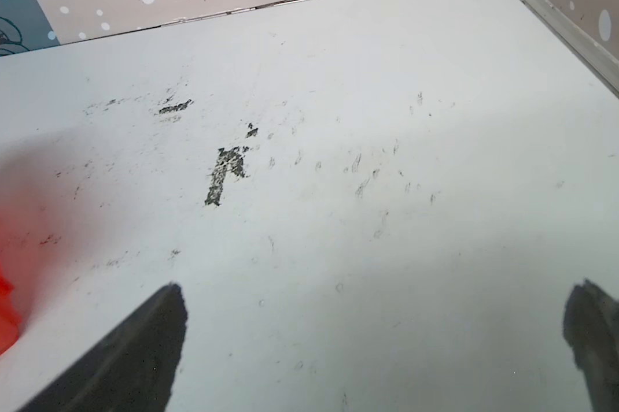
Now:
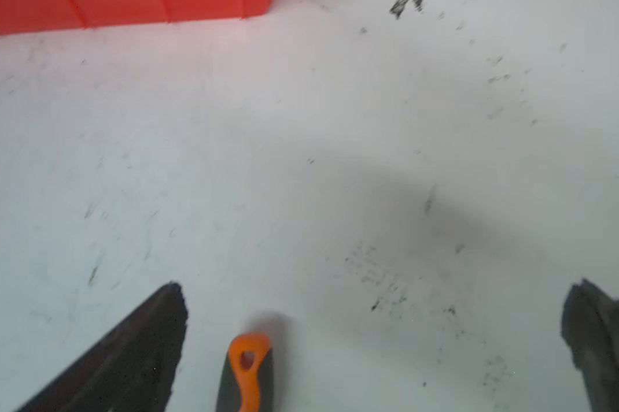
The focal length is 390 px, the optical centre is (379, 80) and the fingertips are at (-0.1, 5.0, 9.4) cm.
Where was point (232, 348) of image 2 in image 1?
out of view
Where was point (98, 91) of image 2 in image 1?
out of view
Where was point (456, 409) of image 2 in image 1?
out of view
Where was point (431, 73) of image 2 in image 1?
[280, 237]
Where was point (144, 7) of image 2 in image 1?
out of view
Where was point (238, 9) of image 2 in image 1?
out of view
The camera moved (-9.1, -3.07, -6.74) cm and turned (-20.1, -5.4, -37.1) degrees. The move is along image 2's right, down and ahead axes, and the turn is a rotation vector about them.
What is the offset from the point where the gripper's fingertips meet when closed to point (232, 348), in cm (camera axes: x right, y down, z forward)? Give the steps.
In image 1: out of view, so can't triangulate
Estimated depth ≈ 18.4 cm
Right of the camera ≈ -6.9 cm
Down from the camera ≈ 11.9 cm
From the fingertips = (right, down, depth) - fingertips = (-6.9, 11.9, 18.4) - (-0.1, 5.0, 9.4) = (-6.8, 6.9, 9.0) cm
Between the fingers? no
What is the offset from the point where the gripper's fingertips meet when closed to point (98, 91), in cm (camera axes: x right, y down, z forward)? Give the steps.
In image 1: out of view, so can't triangulate
Estimated depth ≈ 23.6 cm
Right of the camera = (x - centre x) × depth / focal length = (98 - 379) × 23.6 / 390 = -17.0 cm
Down from the camera = (y - centre y) × depth / focal length = (91 - 80) × 23.6 / 390 = 0.7 cm
From the fingertips = (right, down, depth) - fingertips = (-17.0, 0.7, 23.6) - (-0.1, 5.0, 9.4) = (-16.9, -4.3, 14.2) cm
Between the fingers? no
